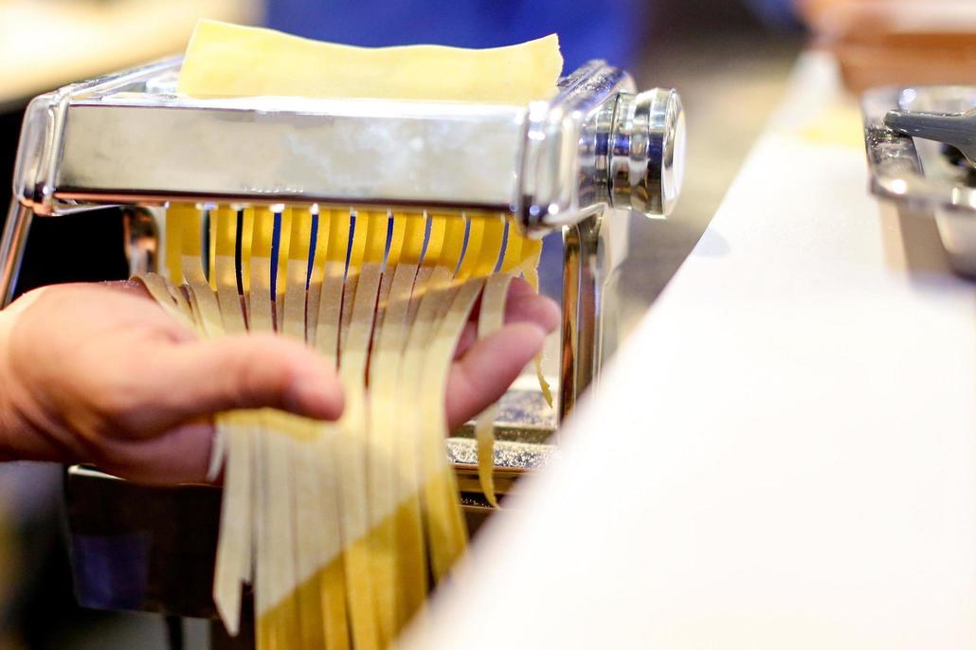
[INFO] width of the pasta machine knob in scene: 4.0 centimeters
[INFO] real length of the chrome pasta machine body at 359,165: 21.8 centimeters
[INFO] sensor-to-chrome pasta machine body at 359,165 distance: 57.8 centimeters
[INFO] viewer distance to the pasta machine knob: 59.7 centimeters
